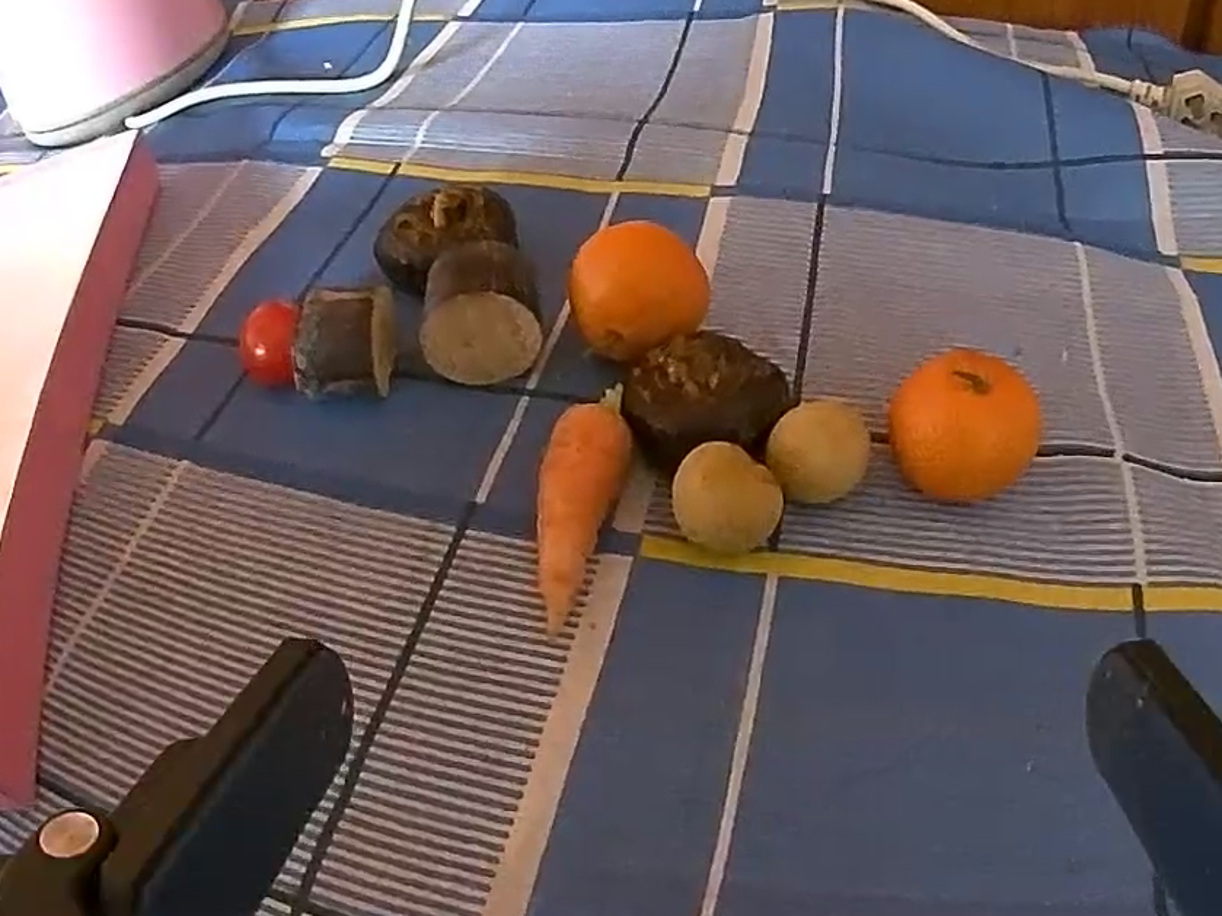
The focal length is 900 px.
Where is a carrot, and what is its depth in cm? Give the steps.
Position in the image: (577, 490)
Edges: (539, 596), (609, 403)
Span in the image = √((609 − 539)² + (596 − 403)²) = 205 px
Actual span ≈ 5.2 cm
Distance from the camera = focal length × actual span ÷ span in the image = 900 × 5.2 ÷ 205 = 22.8 cm
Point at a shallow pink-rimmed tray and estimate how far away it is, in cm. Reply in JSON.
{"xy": [80, 325], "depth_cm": 24.2}
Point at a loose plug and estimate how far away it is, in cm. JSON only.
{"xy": [1197, 99], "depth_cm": 36.3}
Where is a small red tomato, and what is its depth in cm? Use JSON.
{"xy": [271, 340], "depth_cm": 24.5}
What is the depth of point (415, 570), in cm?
21.1
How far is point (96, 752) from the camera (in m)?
0.163
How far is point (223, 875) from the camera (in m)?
0.068
